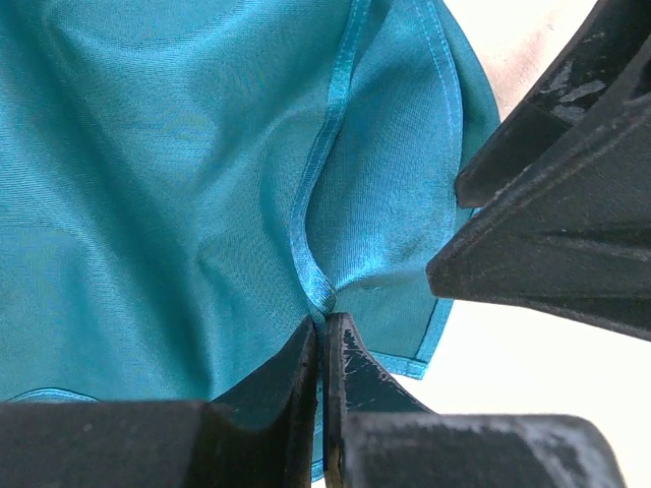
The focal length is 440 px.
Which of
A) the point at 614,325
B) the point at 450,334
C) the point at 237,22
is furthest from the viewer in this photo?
the point at 450,334

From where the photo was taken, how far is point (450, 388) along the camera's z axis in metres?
0.22

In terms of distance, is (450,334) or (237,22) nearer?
(237,22)

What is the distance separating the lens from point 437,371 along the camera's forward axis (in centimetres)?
22.0

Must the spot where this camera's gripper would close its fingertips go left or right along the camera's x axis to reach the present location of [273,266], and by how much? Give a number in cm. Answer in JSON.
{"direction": "left", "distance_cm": 2.5}

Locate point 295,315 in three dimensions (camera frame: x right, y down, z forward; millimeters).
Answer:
(-13, 32, 199)

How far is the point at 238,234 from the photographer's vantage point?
0.657 feet

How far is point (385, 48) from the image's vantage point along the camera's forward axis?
0.19 metres

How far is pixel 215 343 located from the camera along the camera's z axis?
0.20 m

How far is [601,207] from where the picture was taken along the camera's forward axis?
93 millimetres

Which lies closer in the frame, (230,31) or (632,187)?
(632,187)

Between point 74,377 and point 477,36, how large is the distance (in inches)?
9.72

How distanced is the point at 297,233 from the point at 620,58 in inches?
5.20

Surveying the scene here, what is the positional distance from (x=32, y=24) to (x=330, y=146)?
128mm

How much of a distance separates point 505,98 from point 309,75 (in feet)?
0.32

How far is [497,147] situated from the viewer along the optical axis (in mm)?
149

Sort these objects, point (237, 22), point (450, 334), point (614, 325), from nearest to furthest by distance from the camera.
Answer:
1. point (614, 325)
2. point (237, 22)
3. point (450, 334)

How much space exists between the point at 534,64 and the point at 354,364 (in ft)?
0.63

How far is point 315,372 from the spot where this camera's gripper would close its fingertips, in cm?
5.2

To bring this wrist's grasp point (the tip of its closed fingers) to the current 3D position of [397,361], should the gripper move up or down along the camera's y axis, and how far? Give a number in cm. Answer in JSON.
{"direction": "down", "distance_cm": 3.2}

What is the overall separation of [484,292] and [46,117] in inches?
7.19

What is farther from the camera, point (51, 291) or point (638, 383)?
point (638, 383)

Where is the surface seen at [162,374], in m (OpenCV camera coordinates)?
(-0.072, 0.058, 0.198)

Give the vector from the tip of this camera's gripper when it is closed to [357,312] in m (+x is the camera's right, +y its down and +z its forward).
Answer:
(0.014, 0.006, 0.059)

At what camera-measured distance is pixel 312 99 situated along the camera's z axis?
19.9 centimetres

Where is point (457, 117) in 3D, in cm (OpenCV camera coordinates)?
(5.6, -5.4, 18.3)

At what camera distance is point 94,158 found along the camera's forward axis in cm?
19.1
